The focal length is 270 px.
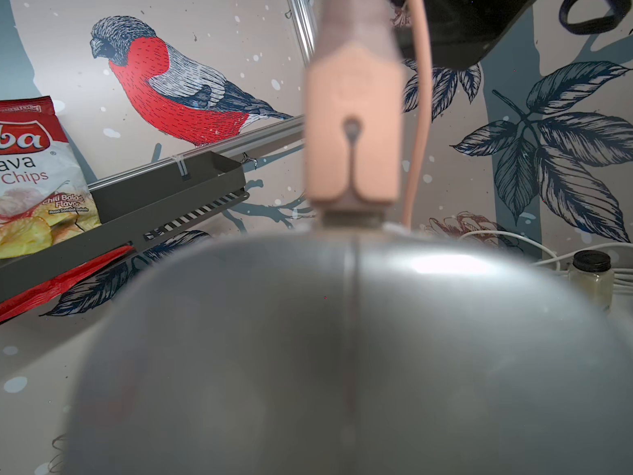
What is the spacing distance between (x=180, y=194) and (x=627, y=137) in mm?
730

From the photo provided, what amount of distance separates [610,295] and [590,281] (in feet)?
0.172

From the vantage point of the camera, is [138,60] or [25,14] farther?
[138,60]

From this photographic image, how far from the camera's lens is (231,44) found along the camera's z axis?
2.096 ft

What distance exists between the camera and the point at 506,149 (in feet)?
1.816

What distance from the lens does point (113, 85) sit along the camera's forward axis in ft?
1.656

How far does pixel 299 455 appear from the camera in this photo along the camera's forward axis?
0.208 ft

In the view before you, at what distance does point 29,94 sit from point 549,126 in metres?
0.879

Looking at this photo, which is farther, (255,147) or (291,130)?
(291,130)

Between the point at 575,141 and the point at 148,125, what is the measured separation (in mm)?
802

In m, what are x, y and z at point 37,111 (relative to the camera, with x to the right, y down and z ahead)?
(-0.396, -0.168, 0.405)

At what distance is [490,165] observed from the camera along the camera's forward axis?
58.9 centimetres

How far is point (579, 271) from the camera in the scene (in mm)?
415

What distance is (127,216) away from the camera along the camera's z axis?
38.1cm

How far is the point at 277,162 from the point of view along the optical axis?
74.6 cm

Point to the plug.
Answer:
(350, 134)

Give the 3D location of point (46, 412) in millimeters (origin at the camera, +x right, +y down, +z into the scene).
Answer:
(-437, 267, 469)

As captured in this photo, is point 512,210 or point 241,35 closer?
point 512,210
